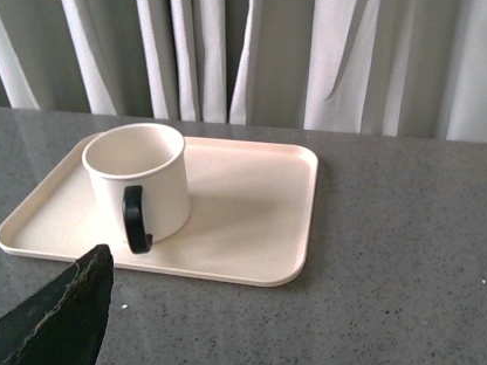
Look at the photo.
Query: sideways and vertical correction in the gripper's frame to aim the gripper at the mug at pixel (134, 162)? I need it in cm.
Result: Left: 15.1 centimetres; down: 18.2 centimetres
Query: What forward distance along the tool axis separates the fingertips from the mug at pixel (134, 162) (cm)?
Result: Roughly 34.6 centimetres
